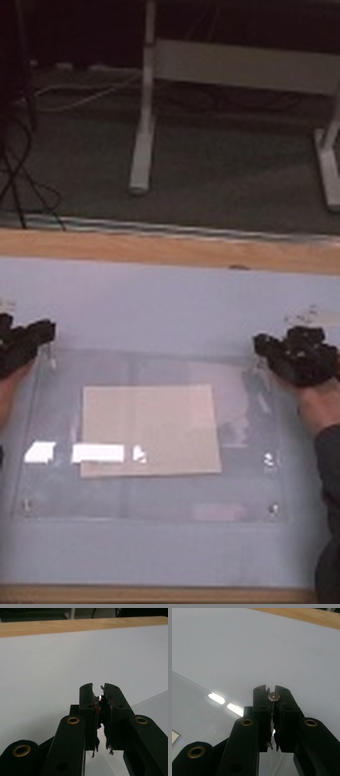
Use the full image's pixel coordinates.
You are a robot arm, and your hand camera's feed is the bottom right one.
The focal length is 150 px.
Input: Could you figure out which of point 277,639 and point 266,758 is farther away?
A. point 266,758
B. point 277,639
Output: B
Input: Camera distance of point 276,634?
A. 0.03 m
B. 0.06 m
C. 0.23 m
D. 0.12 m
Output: C
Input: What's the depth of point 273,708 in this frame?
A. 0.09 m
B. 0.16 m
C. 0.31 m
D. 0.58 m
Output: A
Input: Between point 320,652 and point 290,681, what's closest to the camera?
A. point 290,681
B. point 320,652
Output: A
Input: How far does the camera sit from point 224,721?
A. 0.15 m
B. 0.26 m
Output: A
